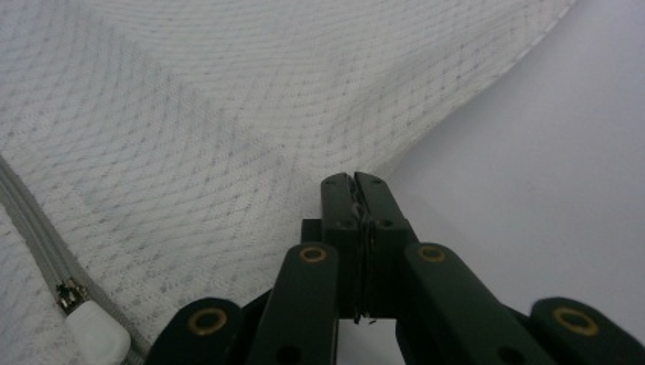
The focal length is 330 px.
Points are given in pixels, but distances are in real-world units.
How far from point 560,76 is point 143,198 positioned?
200 mm

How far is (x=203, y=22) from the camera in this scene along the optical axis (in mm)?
177

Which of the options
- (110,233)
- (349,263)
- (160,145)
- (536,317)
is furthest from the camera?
(160,145)

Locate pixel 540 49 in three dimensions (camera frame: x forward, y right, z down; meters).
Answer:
(0.173, 0.115, -0.070)

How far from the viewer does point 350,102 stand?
147mm

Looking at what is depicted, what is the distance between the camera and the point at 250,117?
0.143 m

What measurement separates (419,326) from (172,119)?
0.127 meters

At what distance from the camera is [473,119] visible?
0.151 meters

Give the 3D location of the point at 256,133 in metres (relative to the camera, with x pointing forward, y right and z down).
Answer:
(0.137, -0.027, -0.020)

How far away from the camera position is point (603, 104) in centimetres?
15.9

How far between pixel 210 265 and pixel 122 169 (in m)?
0.058

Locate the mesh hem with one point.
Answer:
(381, 163)

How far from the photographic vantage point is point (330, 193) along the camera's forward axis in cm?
9.2

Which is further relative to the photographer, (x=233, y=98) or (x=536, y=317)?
(x=233, y=98)

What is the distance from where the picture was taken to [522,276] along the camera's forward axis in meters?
0.125

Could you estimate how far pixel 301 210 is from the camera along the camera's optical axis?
11.9 centimetres

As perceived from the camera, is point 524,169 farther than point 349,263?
Yes
